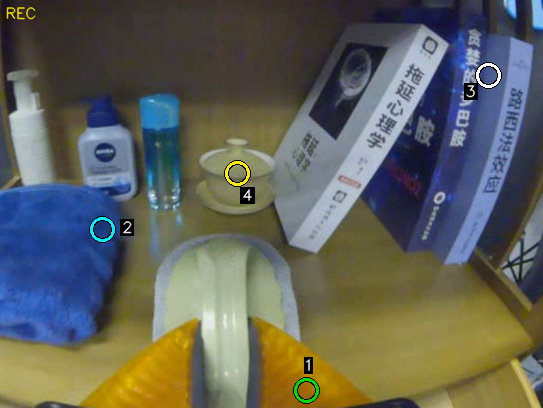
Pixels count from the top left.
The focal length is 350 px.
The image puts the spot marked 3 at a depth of 0.242 m.
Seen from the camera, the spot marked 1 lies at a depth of 0.087 m.
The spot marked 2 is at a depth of 0.261 m.
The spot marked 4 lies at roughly 0.350 m from the camera.
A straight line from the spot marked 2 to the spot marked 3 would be 0.362 m long.
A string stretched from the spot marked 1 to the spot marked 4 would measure 0.284 m.
